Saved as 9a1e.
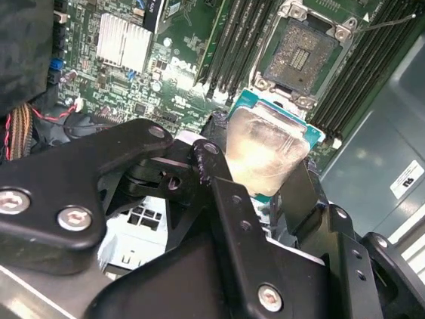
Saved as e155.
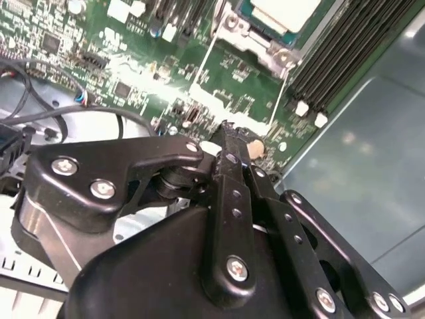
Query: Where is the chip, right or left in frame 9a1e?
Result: right
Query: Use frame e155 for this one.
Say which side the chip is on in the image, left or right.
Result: left
